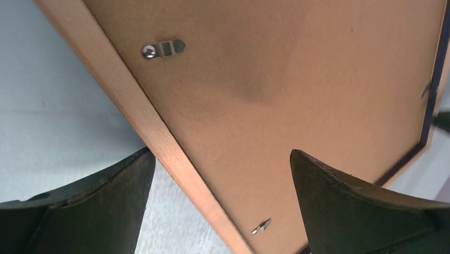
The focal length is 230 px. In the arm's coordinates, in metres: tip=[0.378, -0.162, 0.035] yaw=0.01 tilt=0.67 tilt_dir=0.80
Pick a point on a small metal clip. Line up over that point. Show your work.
Small metal clip: at (166, 48)
Spot straight below the gripper: (211, 143)
Offset right in the image ~ -0.024 m
Offset up in the image ~ 0.066 m
Image right, in the arm's axes = (cos(yaw), sin(yaw)) = (cos(0.01), sin(0.01)) = (1.000, 0.010)
Image up, in the arm's axes = (-sin(yaw), cos(yaw)) = (-0.010, 1.000)
Move = offset right * image right + offset up * image up = -0.024 * (1.000, 0.010) + 0.066 * (-0.010, 1.000) = (-0.025, 0.066) m
Target = tip + move = (0.378, -0.162) + (-0.025, 0.066) = (0.353, -0.096) m
Distance to move = sqrt((-0.025)**2 + 0.066**2) = 0.071 m
Already lined up (within 0.02 m)? 0.071 >= 0.02, so no
